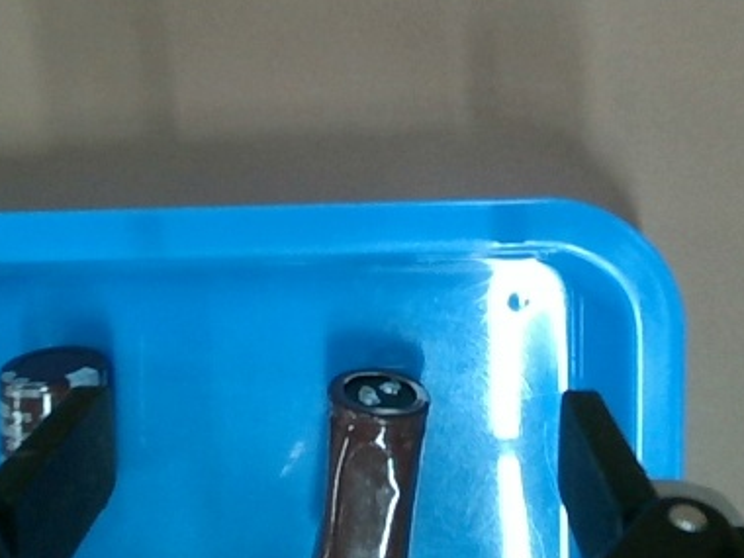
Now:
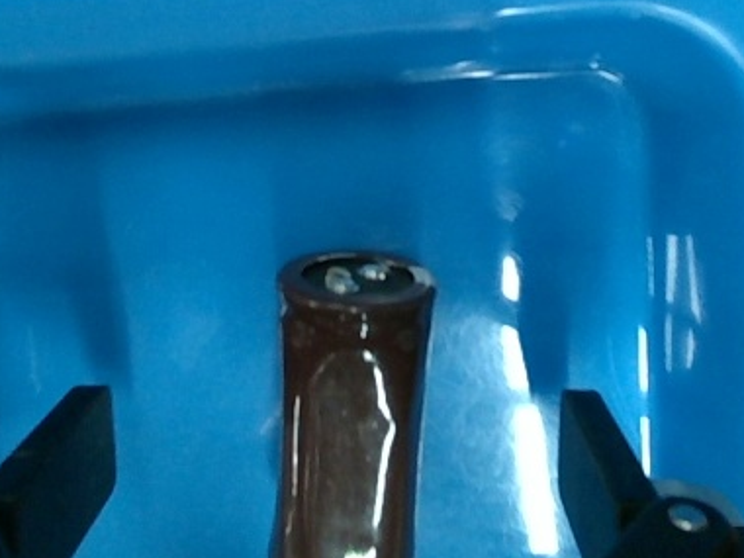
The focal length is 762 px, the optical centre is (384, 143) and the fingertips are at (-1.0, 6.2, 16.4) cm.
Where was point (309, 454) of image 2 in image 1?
[343, 507]
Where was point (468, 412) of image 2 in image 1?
[448, 482]
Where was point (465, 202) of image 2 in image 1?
[451, 341]
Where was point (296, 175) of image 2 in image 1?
[341, 316]
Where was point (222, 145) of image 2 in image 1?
[293, 294]
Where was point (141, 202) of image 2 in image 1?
[236, 326]
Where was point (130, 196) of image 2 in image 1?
[228, 322]
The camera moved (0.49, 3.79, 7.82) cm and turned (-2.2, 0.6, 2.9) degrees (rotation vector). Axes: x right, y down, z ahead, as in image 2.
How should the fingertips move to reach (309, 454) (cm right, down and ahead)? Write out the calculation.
Same point in image 1: (343, 507)
Lens distortion: small
Corrected for the turn = (343, 507) rotated by (2.2, -0.6, -2.9) degrees = (353, 474)
Parallax in x = 353 − 309 = 44 px
Pixels from centre = 353 − 384 = -31 px
Depth = (focal length × move right − pixels from centre × move ahead) / parallax = (762 × 0.49 − (-31) × 7.82) / 44 = (373.38 − (-242.42)) / 44 = 615.8 / 44 = 14.0 cm
Right of the camera = (x − centre x) × depth / focal length = (309 − 384) × 14.0 / 762 = -1.4 cm
Down from the camera = (y − centre y) × depth / focal length = (454 − 143) × 14.0 / 762 = 5.7 cm
Offset = (right, down, depth) − fingertips = (-1.4, 5.7, 14.0) − (-1.0, 6.2, 16.4) = (-0.4, -0.5, -2.4) cm
Between the fingers? yes
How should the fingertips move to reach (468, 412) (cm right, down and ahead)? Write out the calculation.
Same point in image 1: (448, 482)
Lens distortion: small
Corrected for the turn = (448, 482) rotated by (2.2, -0.6, -2.9) degrees = (455, 444)
Parallax in y = 444 − 412 = 32 px
Pixels from centre = 444 − 143 = 301 px
Depth = (focal length × move down − pixels from centre × move ahead) / parallax = (762 × 3.79 − 301 × 7.82) / 32 = (2887.98 − 2353.82) / 32 = 534.16 / 32 = 16.7 cm
Right of the camera = (x − centre x) × depth / focal length = (468 − 384) × 16.7 / 762 = 1.8 cm
Down from the camera = (y − centre y) × depth / focal length = (412 − 143) × 16.7 / 762 = 5.9 cm
Offset = (right, down, depth) − fingertips = (1.8, 5.9, 16.7) − (-1.0, 6.2, 16.4) = (2.8, -0.3, 0.3) cm
Between the fingers? maybe
